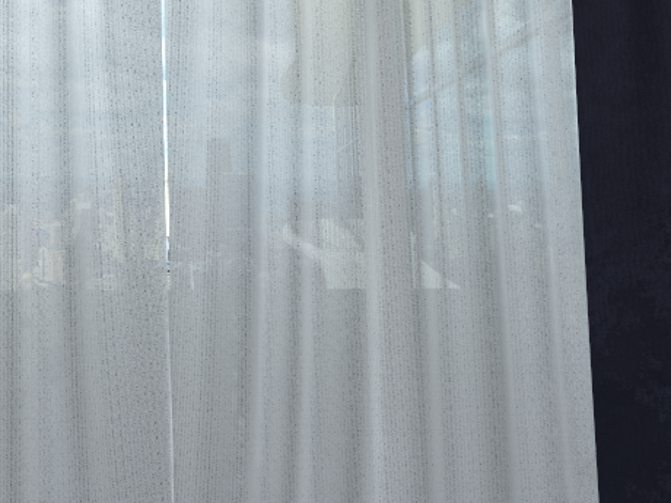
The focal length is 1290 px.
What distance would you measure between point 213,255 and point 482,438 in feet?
2.18

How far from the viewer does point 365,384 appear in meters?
2.62

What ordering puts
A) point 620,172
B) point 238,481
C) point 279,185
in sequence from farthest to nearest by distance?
point 620,172, point 279,185, point 238,481

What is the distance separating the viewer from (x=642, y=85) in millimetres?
2891

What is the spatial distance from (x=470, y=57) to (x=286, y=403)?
84 centimetres

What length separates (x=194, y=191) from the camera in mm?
2627

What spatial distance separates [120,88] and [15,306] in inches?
19.5

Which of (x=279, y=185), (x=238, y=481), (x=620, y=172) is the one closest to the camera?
(x=238, y=481)

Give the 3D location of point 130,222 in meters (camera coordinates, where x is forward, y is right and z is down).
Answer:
(2.57, -0.41, -0.06)

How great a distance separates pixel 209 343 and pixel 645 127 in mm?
1071

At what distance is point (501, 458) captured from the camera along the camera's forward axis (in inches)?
105

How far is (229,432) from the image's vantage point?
254cm

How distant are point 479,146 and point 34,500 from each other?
3.82 ft

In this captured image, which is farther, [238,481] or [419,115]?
[419,115]

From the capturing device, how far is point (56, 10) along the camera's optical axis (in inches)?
100

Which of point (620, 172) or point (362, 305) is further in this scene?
point (620, 172)

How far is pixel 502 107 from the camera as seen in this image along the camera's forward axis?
286cm

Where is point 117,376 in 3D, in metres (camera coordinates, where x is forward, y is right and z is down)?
(2.53, -0.43, 0.25)

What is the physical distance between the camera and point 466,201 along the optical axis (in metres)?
2.75

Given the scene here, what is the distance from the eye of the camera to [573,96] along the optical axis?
285cm

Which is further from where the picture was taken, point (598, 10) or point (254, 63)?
point (598, 10)

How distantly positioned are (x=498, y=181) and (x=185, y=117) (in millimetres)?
695

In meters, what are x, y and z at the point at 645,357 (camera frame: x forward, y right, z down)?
(2.79, 0.65, 0.22)
